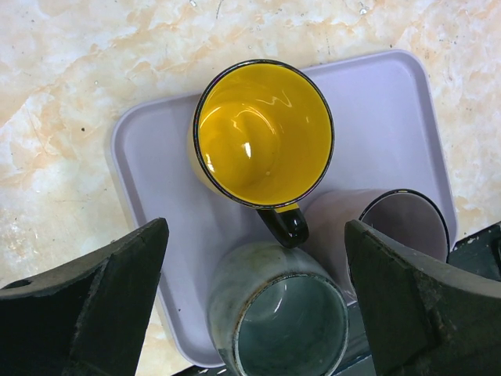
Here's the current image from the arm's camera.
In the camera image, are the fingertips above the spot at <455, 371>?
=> Yes.
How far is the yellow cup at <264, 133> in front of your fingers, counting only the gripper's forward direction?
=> Approximately 4.8in.
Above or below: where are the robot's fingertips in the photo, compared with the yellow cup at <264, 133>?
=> Below.
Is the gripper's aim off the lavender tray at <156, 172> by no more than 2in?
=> No.
